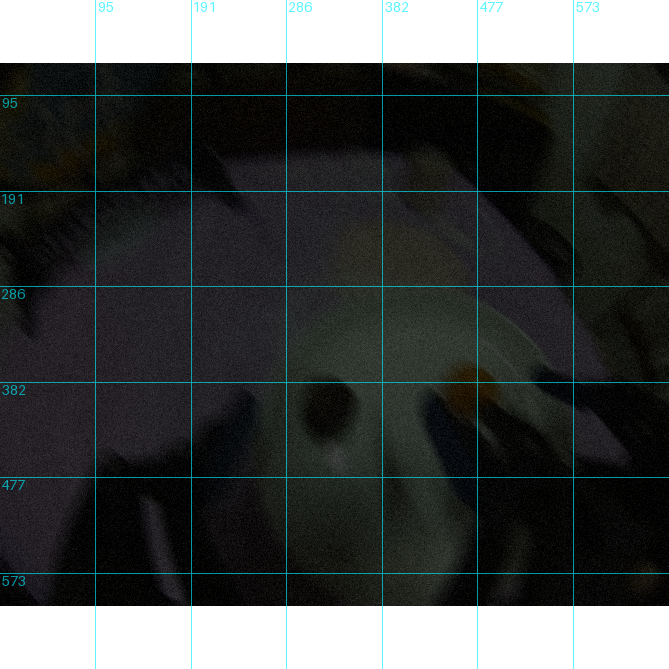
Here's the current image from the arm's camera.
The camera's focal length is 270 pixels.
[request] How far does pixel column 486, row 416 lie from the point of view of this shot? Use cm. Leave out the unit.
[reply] 14.5
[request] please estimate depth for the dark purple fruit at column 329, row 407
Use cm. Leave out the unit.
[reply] 17.3
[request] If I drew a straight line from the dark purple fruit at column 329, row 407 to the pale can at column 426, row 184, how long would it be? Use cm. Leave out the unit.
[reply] 31.4
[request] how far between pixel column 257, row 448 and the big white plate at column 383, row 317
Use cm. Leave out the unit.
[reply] 13.8
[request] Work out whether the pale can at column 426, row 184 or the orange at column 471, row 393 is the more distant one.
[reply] pale can
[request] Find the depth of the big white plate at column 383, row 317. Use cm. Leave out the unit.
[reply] 21.8
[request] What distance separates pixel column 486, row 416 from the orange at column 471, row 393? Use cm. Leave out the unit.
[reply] 3.3
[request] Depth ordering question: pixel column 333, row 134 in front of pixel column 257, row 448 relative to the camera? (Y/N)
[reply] N.
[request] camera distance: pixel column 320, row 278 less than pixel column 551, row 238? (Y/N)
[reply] Y.
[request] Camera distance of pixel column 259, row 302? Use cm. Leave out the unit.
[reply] 24.4
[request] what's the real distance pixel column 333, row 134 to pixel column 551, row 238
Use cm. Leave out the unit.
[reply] 111.8
